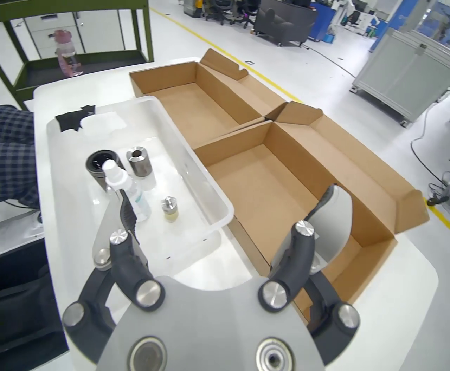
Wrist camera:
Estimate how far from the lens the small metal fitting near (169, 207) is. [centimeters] 26.9
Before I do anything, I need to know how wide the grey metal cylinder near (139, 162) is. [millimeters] 35
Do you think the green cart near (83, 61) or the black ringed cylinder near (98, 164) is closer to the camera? black ringed cylinder
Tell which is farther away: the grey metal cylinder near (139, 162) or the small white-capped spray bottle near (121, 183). grey metal cylinder
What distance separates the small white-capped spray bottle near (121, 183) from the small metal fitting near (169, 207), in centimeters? 8.6
